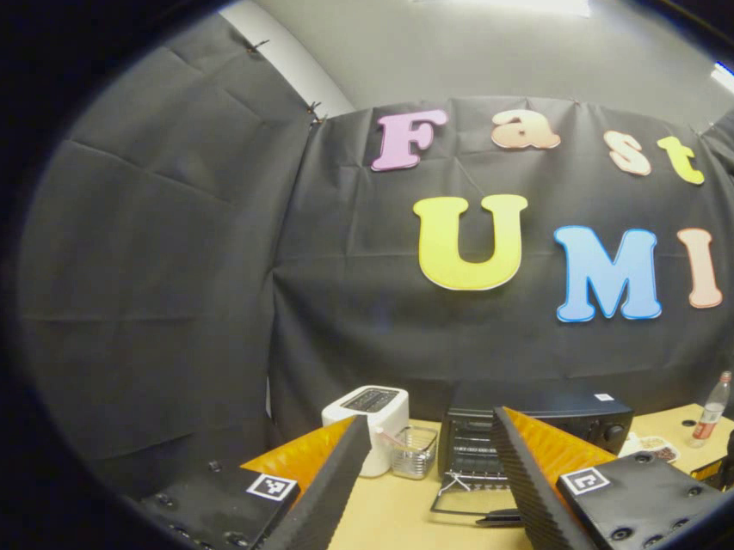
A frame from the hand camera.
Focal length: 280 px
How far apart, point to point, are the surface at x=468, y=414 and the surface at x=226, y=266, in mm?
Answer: ~830 mm
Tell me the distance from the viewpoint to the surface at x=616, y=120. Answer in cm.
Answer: ~60.5 cm
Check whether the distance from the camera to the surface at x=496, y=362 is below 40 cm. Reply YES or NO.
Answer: NO
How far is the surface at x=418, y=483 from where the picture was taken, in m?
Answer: ~0.388 m
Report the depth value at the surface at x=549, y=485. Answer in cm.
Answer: ~4.9 cm
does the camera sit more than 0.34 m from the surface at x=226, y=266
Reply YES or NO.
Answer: YES
